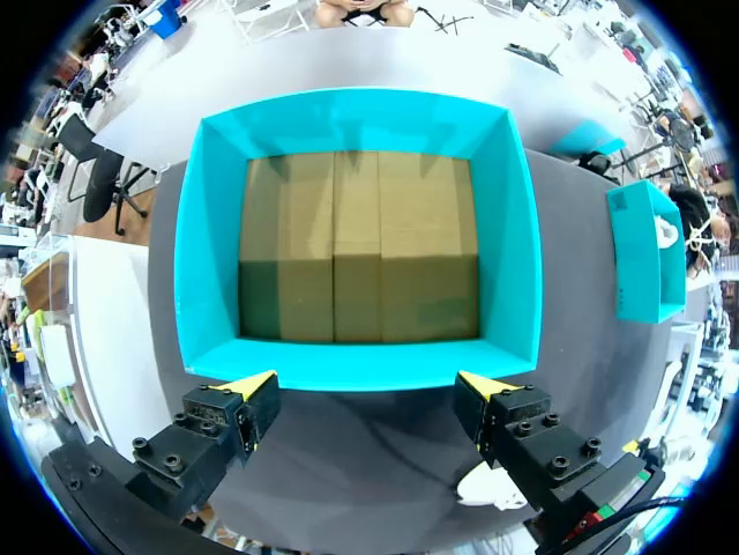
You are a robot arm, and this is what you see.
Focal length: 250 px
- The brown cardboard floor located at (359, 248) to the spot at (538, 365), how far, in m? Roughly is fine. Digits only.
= 0.37
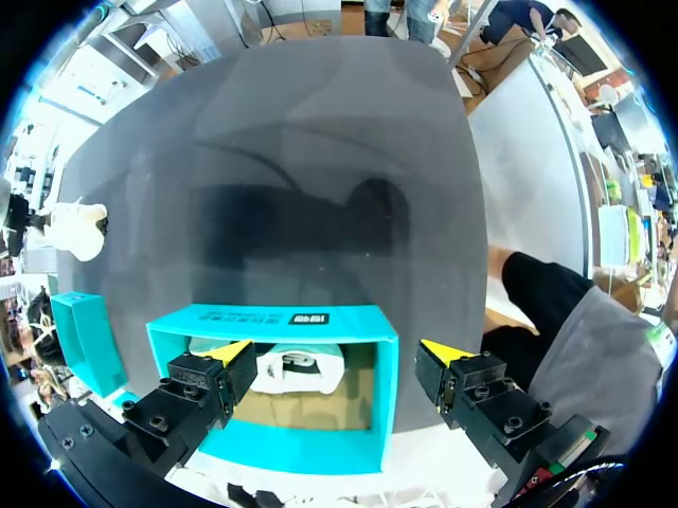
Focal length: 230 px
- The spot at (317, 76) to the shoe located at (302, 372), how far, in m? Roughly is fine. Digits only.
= 0.57
